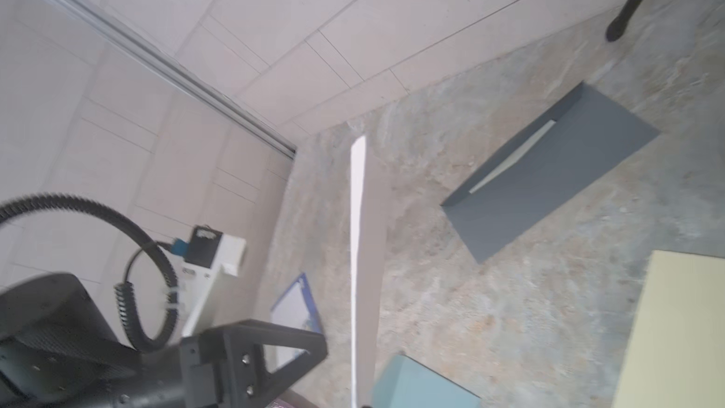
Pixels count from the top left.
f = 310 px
Question: How broad is the dark grey envelope at [597, 132]? Roughly is fine.
Answer: 0.11 m

